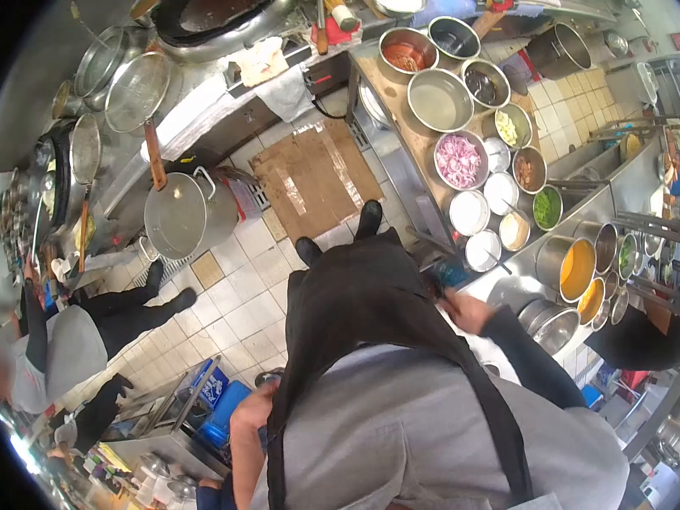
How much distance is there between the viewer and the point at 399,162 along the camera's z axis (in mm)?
1207

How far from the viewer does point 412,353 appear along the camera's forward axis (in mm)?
251

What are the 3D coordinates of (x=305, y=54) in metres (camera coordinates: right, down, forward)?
(-0.112, -0.557, 0.570)

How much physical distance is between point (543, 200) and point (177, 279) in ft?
6.42

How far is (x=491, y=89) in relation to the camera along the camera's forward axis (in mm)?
539

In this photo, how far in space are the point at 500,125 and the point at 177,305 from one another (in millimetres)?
1996

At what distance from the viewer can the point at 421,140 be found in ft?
2.12

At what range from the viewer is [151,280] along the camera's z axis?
1481mm

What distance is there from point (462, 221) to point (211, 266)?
1404 millimetres

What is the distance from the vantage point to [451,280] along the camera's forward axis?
3.183 feet

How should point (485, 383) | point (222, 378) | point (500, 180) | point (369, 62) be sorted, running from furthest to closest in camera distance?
point (222, 378), point (500, 180), point (369, 62), point (485, 383)

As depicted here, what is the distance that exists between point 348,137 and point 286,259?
0.77m

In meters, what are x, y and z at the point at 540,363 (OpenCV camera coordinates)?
(0.329, 0.185, 0.313)

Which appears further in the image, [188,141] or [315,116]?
[315,116]

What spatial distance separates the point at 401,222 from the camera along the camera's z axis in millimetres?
1416

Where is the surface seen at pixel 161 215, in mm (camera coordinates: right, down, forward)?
(-713, -152, 853)

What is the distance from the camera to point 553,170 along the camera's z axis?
120.8 cm

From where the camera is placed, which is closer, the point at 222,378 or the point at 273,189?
the point at 273,189

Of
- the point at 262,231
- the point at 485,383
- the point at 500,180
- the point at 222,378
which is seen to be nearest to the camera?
the point at 485,383

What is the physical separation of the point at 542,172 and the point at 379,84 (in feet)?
1.79

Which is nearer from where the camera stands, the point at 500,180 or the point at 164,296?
the point at 500,180

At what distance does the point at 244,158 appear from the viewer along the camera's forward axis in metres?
1.33

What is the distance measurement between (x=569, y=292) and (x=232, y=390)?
1978 millimetres
